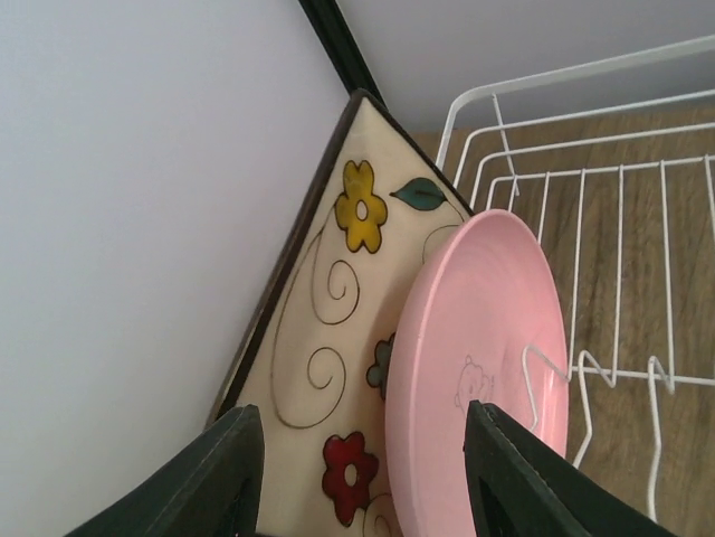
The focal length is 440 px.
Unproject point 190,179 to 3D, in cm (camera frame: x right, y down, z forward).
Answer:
(-16.8, -9.1, 42.8)

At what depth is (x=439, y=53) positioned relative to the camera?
0.52 m

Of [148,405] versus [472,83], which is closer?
[148,405]

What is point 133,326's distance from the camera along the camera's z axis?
394 mm

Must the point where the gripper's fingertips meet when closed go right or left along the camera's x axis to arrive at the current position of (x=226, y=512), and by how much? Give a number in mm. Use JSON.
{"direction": "left", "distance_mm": 23}

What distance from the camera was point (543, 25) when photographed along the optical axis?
1.474 feet

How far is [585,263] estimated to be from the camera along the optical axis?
36.4 centimetres

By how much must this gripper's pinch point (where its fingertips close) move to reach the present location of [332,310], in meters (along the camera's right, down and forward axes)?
(-0.014, -0.017, 0.103)

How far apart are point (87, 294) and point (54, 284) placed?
2.6 centimetres

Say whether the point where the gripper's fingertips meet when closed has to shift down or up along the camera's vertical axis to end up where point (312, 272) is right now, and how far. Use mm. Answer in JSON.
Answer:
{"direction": "up", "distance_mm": 35}

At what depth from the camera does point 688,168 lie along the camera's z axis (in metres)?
0.37

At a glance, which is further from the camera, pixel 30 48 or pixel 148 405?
pixel 148 405

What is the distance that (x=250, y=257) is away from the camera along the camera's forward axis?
0.50 m

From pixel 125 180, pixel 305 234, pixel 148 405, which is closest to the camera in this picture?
pixel 305 234

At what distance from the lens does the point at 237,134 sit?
0.47 meters

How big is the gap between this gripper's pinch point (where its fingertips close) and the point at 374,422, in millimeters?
120

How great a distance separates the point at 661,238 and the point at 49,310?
0.49 m

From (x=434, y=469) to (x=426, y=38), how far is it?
1.598ft

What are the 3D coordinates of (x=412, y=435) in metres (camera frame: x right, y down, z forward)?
(0.017, 0.056, 0.150)

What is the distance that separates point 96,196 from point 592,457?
42.1 cm

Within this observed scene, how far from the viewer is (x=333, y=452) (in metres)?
0.19

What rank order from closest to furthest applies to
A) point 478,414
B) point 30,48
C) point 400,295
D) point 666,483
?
point 478,414
point 400,295
point 666,483
point 30,48

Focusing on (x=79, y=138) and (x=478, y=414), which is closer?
(x=478, y=414)

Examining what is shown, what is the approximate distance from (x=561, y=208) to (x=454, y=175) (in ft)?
0.42

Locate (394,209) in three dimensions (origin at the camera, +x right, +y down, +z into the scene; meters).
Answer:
(0.018, -0.035, 0.244)

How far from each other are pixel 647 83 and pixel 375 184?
0.39m

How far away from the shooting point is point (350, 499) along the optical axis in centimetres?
18.8
